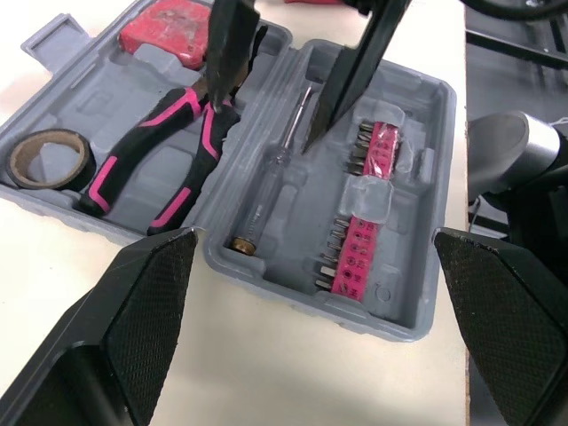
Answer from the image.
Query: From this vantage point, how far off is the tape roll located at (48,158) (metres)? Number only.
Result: 0.194
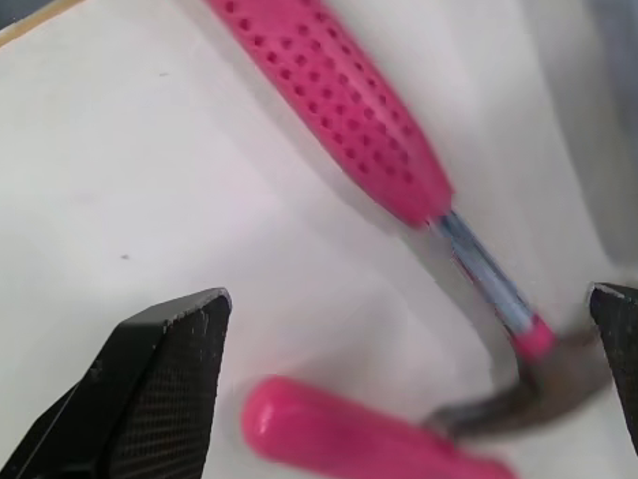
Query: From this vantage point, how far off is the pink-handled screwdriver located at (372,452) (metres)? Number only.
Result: 0.135
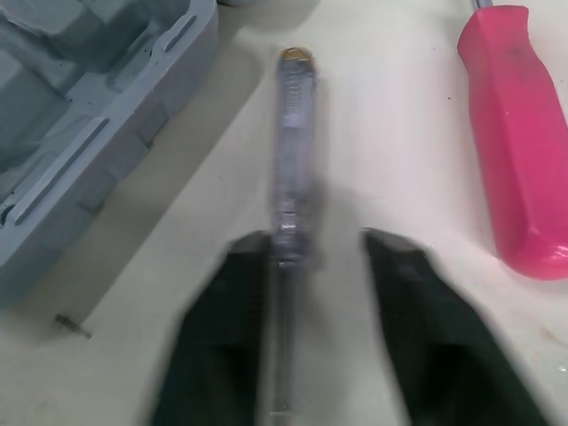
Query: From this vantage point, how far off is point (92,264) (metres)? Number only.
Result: 0.097
